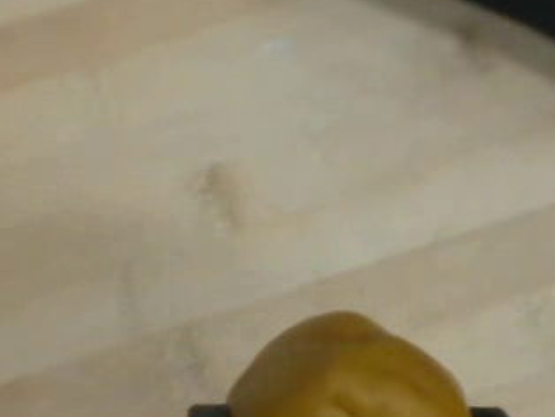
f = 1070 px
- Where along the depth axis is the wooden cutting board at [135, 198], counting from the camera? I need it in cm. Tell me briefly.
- Roughly 34.7 centimetres from the viewpoint.
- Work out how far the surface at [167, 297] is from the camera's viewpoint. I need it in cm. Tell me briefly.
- Roughly 33.5 centimetres.
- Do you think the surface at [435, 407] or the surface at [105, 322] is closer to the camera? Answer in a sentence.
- The surface at [435, 407] is in front.
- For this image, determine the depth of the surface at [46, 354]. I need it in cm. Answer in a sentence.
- That's 32.6 centimetres.
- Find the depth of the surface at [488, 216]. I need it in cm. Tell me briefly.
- Roughly 35.1 centimetres from the viewpoint.
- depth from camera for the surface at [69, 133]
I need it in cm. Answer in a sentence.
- The surface at [69, 133] sits about 35.4 centimetres away.
